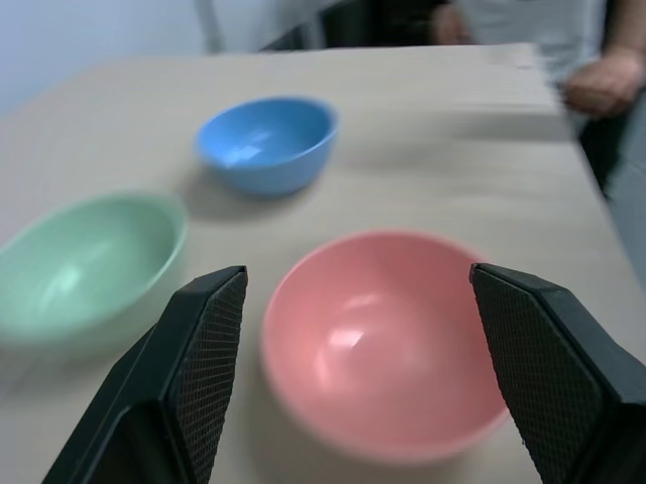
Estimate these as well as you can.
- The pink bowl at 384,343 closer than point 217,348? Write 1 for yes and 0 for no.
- 0
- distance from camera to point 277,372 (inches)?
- 7.5 inches.
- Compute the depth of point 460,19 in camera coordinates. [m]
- 0.912 meters.
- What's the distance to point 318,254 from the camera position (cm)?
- 24.8 centimeters.
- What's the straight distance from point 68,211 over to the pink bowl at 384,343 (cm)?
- 26.3 centimeters.
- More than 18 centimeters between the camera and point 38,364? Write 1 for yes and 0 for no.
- 1
